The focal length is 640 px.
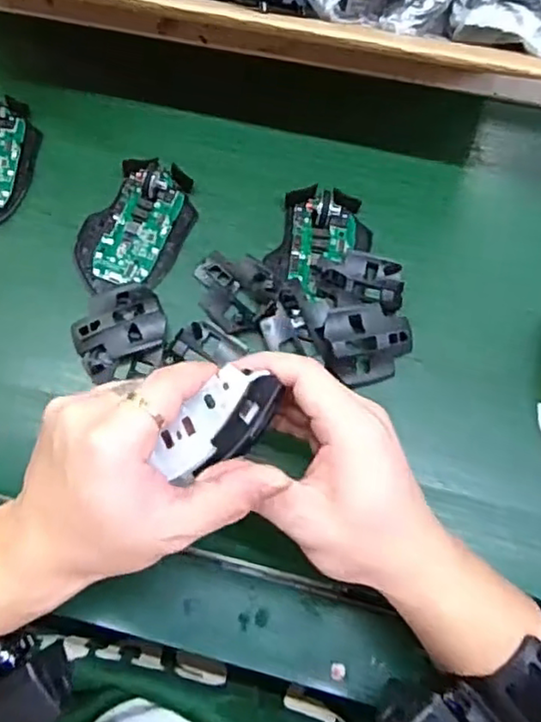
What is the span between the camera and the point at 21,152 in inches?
18.65

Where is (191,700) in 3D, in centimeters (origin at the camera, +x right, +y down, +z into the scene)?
(-6.1, 24.2, 49.9)

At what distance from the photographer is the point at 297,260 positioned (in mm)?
467

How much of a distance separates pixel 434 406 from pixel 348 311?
86 millimetres

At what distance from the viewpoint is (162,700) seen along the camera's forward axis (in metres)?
0.499

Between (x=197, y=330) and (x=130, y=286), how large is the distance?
5.9 cm

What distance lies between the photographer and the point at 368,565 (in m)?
0.331

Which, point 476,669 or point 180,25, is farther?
point 180,25

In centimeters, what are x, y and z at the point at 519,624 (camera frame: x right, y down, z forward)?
(11.7, 12.4, 34.6)

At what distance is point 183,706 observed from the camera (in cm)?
49.7

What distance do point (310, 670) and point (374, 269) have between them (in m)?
0.259

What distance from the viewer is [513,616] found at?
347 mm

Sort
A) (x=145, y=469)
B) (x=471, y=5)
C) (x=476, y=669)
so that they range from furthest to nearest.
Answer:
1. (x=471, y=5)
2. (x=476, y=669)
3. (x=145, y=469)

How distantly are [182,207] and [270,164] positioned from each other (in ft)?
0.305

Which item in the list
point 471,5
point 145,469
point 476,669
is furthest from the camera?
point 471,5

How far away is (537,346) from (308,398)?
216 millimetres

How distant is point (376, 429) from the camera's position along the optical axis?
0.331m

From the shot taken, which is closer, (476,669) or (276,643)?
(476,669)

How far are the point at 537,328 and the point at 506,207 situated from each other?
200 millimetres

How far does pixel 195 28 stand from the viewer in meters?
0.518

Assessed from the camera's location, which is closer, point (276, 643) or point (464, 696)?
point (464, 696)

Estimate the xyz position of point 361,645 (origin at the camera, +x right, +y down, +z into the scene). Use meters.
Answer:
(0.050, 0.162, 0.408)

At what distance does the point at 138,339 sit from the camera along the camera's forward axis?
1.432ft
